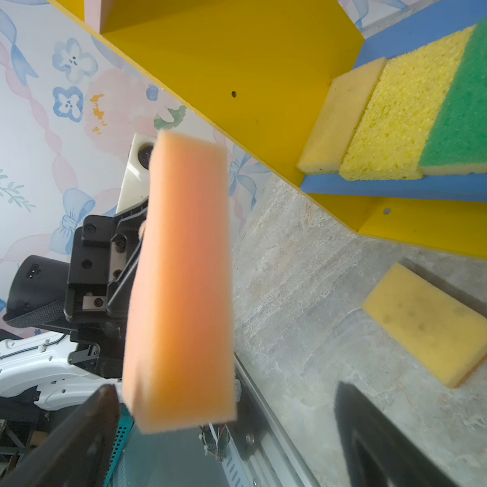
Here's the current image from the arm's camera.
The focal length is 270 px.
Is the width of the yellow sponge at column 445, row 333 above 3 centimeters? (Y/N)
Y.
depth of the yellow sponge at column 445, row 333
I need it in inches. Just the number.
10.6
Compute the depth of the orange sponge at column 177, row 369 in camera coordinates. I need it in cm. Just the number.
7.9
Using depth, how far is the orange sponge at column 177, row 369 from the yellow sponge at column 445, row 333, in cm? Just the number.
30.4
